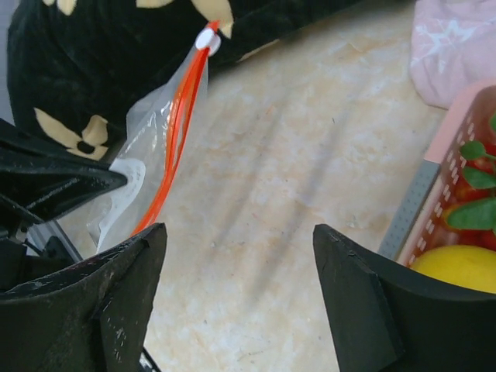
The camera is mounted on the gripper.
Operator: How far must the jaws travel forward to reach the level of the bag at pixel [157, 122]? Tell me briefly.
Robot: 97 mm or so.
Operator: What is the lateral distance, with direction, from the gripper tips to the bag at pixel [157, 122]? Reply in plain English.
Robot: Roughly 61 mm to the left for the bag at pixel [157, 122].
